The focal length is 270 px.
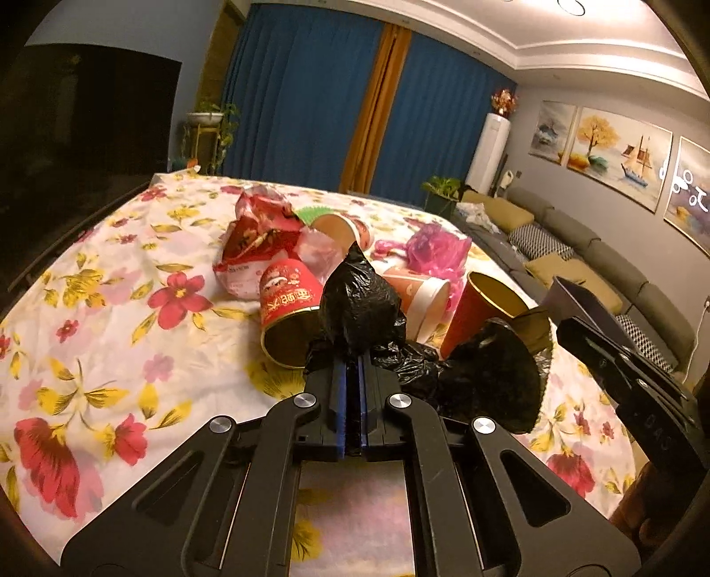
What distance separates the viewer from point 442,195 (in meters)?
1.423

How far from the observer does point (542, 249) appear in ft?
6.166

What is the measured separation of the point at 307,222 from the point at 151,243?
232 millimetres

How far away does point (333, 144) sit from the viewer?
2935 millimetres

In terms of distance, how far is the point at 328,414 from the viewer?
0.248 feet

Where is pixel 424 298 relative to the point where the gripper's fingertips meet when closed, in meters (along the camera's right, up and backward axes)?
(0.063, 0.021, -0.097)

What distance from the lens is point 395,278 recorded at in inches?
9.90

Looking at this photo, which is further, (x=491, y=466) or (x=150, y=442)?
(x=150, y=442)

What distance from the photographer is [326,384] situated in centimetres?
9.0

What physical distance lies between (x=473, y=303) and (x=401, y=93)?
132.95 inches

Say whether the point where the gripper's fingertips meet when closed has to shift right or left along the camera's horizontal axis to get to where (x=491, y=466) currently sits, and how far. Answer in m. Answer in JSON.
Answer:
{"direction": "right", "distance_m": 0.034}

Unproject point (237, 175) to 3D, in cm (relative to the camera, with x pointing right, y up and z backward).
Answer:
(-140.9, 131.5, -294.8)

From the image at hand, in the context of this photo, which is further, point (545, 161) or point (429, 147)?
point (429, 147)

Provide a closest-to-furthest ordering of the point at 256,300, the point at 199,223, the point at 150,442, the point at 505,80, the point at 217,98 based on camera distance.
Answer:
the point at 150,442
the point at 256,300
the point at 199,223
the point at 217,98
the point at 505,80

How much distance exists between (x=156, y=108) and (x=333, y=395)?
1853 millimetres

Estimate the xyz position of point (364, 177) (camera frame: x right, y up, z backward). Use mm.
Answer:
(151, 1301, -3188)

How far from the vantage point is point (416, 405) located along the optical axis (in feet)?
0.245

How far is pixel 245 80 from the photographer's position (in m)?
2.301

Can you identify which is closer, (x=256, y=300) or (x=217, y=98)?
(x=256, y=300)

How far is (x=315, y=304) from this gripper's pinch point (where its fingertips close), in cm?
6.3

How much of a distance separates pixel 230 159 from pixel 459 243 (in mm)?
3281

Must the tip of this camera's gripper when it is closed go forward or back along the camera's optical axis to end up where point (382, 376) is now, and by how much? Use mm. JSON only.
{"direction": "back", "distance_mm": 38}

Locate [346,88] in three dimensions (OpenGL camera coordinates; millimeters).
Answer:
(-65, 2264, -2561)

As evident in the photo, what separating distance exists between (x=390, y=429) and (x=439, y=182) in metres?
1.666

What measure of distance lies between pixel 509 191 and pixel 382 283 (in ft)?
11.393

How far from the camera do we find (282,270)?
0.732ft

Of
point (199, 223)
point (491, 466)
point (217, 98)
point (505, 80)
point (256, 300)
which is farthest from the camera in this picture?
point (505, 80)
